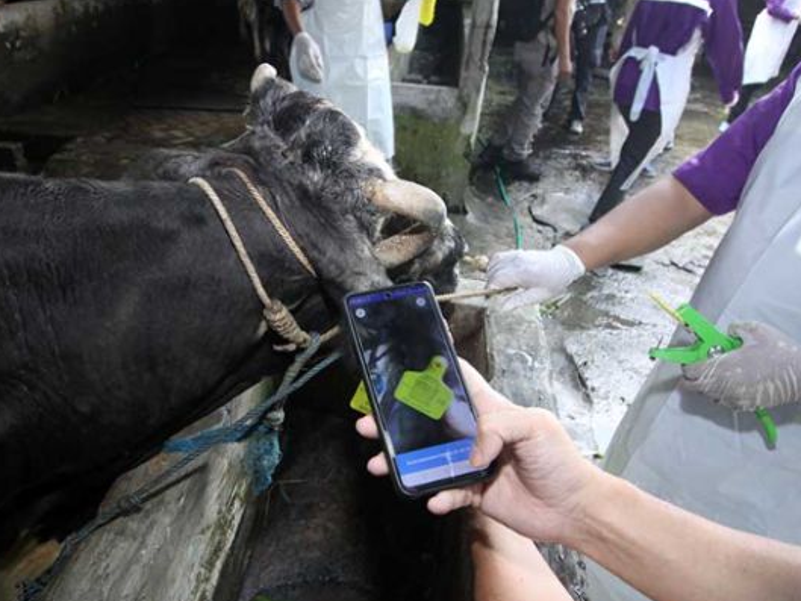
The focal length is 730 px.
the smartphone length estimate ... 15 centimetres.
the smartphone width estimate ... 7 centimetres.
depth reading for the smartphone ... 54 centimetres.
